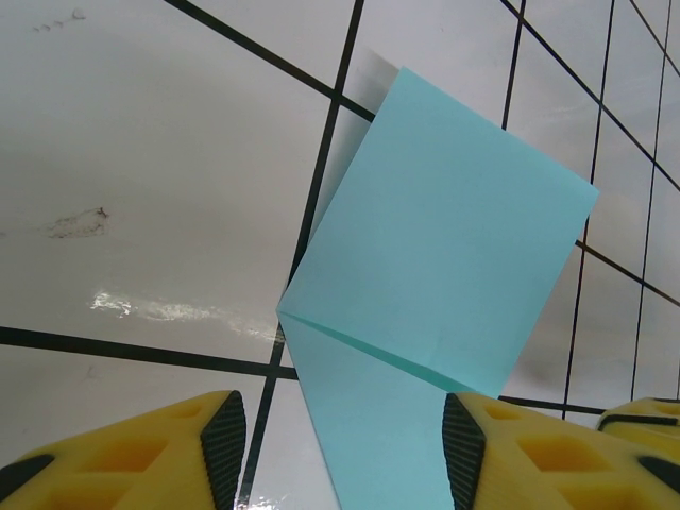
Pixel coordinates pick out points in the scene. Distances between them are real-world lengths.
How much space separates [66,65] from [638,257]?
36.7 cm

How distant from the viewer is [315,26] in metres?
0.149

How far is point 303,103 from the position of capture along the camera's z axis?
0.478 feet

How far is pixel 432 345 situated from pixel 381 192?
0.214 ft

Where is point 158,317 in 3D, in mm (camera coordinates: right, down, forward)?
(-50, 17, 118)

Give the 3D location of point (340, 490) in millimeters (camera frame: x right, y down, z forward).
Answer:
(1, 86, 153)

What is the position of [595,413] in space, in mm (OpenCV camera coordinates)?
(169, 103, 274)

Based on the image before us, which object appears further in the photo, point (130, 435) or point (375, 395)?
point (375, 395)

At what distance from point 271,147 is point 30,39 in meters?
0.067

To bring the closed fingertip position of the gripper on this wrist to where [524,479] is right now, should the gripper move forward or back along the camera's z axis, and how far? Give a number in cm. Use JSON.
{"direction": "back", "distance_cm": 3.6}

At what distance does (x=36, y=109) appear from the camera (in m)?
0.102

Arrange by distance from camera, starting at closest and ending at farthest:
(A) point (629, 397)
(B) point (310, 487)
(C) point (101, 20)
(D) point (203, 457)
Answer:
(D) point (203, 457) < (C) point (101, 20) < (B) point (310, 487) < (A) point (629, 397)

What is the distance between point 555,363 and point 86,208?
9.70 inches

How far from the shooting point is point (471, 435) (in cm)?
7.6

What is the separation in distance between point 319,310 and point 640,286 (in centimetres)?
29.2

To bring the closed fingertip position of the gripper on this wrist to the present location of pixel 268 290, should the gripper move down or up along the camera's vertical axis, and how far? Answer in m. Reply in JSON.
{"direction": "up", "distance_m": 0.023}

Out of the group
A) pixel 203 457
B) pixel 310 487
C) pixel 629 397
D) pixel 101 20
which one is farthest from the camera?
pixel 629 397

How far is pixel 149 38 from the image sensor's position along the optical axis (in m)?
0.117

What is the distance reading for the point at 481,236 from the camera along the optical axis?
174mm

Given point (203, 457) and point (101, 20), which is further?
point (101, 20)

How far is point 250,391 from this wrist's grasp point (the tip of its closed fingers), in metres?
0.050

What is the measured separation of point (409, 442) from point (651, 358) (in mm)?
275

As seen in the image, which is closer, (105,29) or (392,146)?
(105,29)

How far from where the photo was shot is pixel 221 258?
0.128 m

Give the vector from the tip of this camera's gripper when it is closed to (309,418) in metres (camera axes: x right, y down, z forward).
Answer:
(-0.011, 0.022, 0.053)

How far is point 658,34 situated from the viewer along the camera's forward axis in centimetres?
34.2

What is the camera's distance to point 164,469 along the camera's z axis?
6.1 cm
